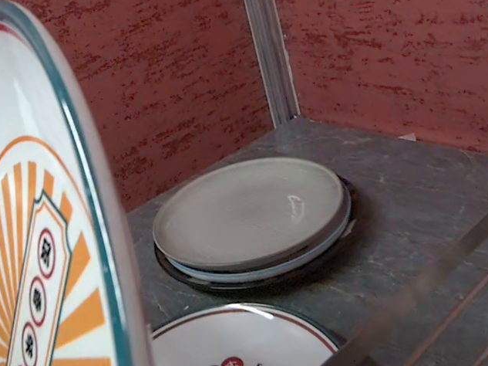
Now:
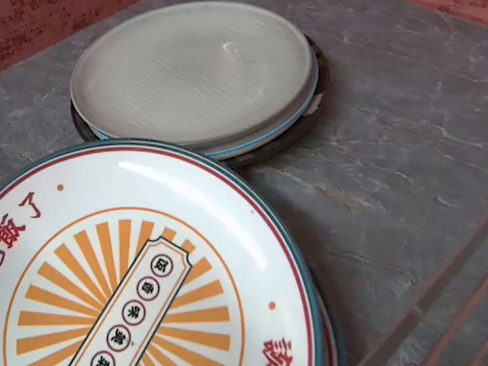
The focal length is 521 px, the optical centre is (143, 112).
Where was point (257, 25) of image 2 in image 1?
[301, 173]
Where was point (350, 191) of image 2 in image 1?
[384, 296]
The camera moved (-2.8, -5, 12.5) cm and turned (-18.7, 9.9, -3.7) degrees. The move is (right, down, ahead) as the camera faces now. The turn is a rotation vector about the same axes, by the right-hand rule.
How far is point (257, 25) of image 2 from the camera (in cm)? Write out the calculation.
Match in image 1: (301, 173)
Lens distortion: small, but non-square pixels can throw off triangulation
Depth ≈ 48.5 cm
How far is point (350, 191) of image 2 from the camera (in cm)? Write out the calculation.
Match in image 1: (384, 296)
Lens distortion: small, but non-square pixels can throw off triangulation
Depth ≈ 36.8 cm
